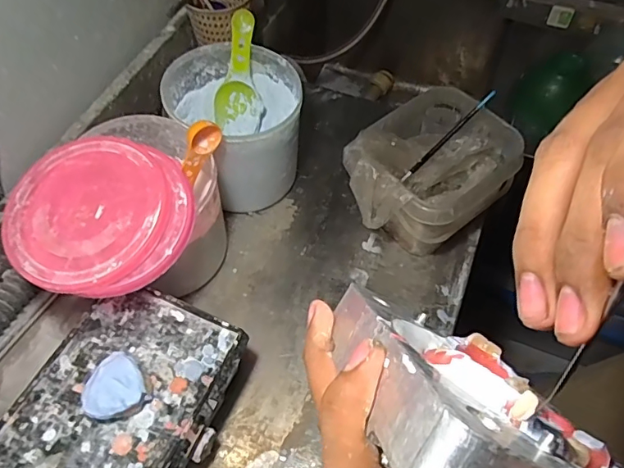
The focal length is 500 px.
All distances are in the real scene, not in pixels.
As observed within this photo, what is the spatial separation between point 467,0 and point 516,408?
3.336ft

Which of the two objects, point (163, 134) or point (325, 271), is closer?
point (163, 134)

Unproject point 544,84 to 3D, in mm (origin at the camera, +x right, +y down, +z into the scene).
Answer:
(339, -217, 727)

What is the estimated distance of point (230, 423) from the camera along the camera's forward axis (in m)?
0.533

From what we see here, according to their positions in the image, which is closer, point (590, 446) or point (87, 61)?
point (590, 446)

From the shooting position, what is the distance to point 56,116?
0.607m

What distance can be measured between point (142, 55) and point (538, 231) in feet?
2.152

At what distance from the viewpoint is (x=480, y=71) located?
1.175 m

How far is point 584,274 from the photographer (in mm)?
136

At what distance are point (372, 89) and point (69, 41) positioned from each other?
0.731m

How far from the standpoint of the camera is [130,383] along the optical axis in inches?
17.31

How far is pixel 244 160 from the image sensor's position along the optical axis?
1.887ft

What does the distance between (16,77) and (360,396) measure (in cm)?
55.2

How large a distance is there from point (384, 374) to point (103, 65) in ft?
2.043

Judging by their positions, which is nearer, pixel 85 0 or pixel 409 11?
pixel 85 0

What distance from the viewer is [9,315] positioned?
0.549 m

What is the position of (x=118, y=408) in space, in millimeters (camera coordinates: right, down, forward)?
(-165, 149, 430)

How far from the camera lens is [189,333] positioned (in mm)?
494

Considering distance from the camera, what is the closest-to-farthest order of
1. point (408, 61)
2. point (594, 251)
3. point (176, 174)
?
1. point (594, 251)
2. point (176, 174)
3. point (408, 61)

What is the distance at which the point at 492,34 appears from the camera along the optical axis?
1.060 m

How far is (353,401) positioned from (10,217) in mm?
441

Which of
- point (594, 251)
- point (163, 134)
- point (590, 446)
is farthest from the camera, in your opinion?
point (163, 134)

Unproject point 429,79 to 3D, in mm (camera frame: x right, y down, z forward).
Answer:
(296, -389, 1261)
